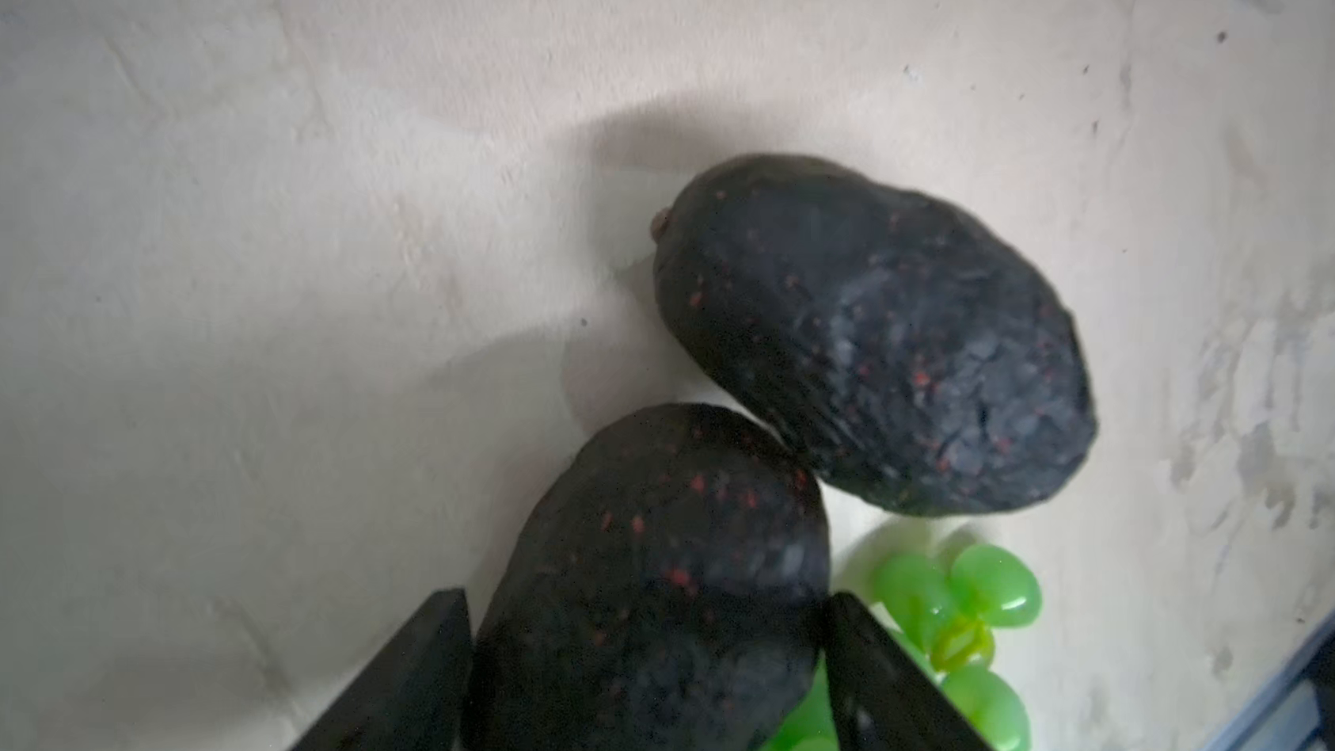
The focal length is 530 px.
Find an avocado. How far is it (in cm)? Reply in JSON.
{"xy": [858, 310], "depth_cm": 8.6}
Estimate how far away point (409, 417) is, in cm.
11.2
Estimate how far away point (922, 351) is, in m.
0.084
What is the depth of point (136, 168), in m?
0.097
